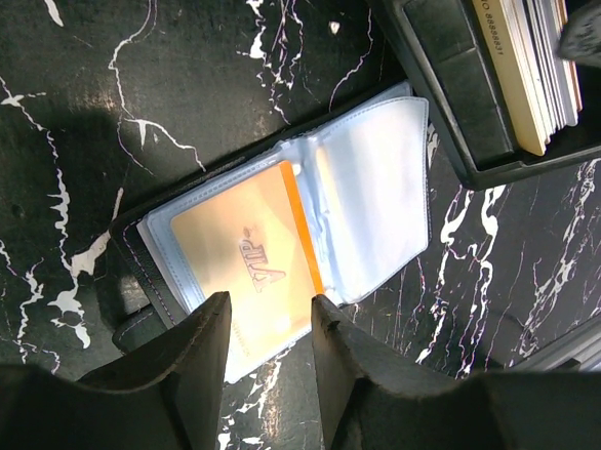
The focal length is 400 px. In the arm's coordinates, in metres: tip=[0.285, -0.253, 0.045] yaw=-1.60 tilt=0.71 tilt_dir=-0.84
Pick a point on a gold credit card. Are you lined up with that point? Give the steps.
Gold credit card: at (244, 240)
Spot straight below the gripper: (239, 276)
Offset right in the picture ≈ 0.003 m
Offset up in the picture ≈ 0.015 m
Picture right, in the arm's axes = (cos(yaw), sin(yaw)) = (cos(-1.60), sin(-1.60)) = (-0.029, -1.000)
Picture up, in the arm's axes = (-sin(yaw), cos(yaw)) = (1.000, -0.029)
Move = offset right × picture right + offset up × picture up = 0.003 × (-0.029, -1.000) + 0.015 × (1.000, -0.029) = (0.015, -0.003) m
Target = tip + move = (0.285, -0.253) + (0.015, -0.003) = (0.300, -0.256) m
Length of the move = √(0.015² + (-0.003)²) = 0.015 m
Lined up (within 0.02 m)? 0.015 < 0.02, so yes
